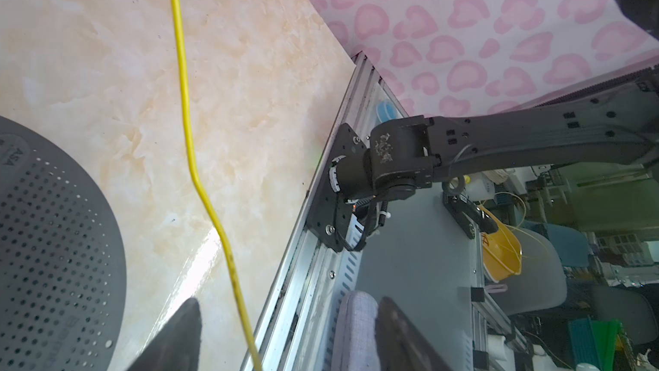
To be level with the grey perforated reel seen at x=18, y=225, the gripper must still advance 0.063m.
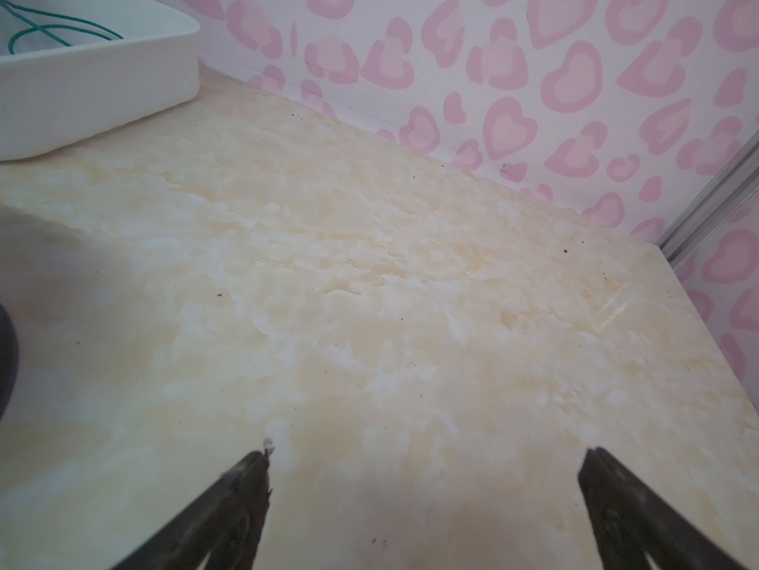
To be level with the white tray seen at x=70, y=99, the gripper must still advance 0.209m.
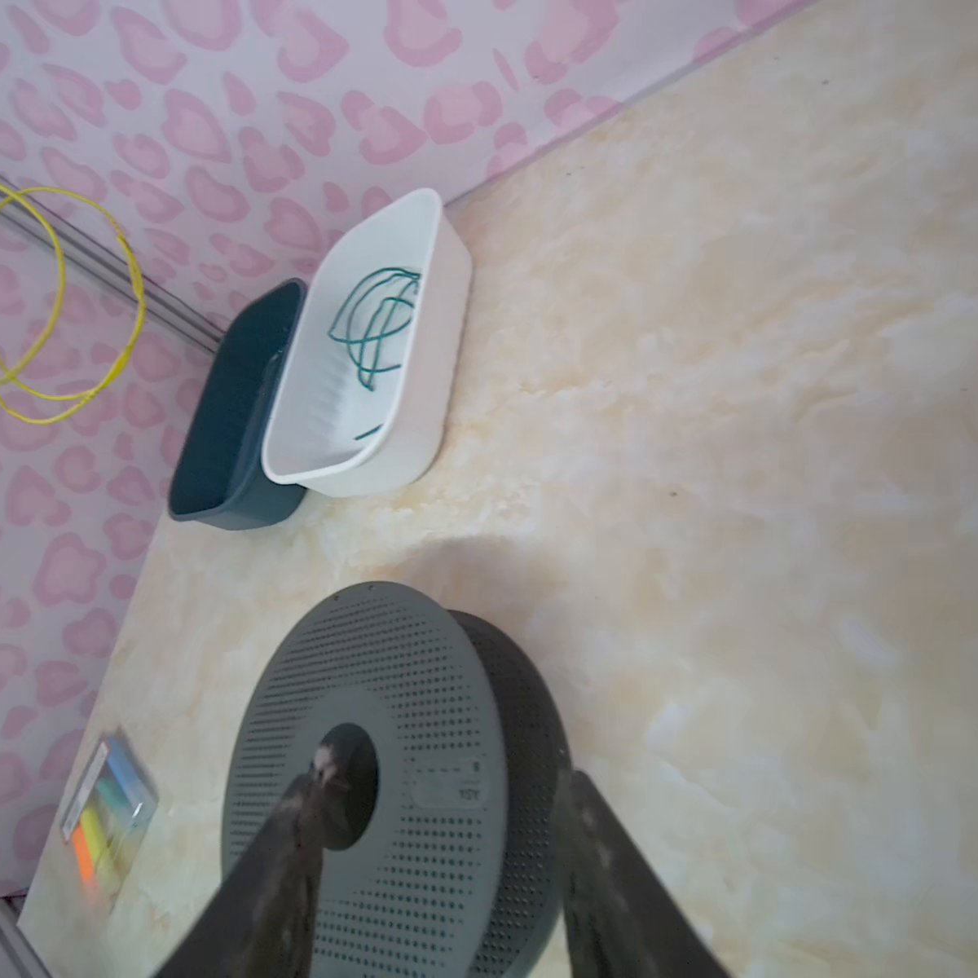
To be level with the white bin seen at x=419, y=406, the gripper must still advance 0.313m.
